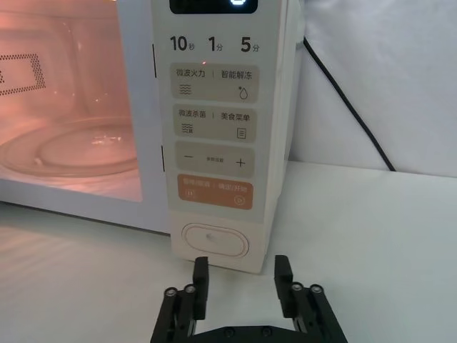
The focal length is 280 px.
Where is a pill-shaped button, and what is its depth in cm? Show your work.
Position in the image: (215, 241)
Edge pixels: (181, 234), (248, 245)
Apparent size = √((248 - 181)² + (245 - 234)²) = 68 px
True size ≈ 5.8 cm
Depth = focal length · true size / apparent size = 280 · 5.8 / 68 = 23.9 cm
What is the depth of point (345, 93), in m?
0.430
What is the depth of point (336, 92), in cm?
43.3
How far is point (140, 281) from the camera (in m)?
0.247
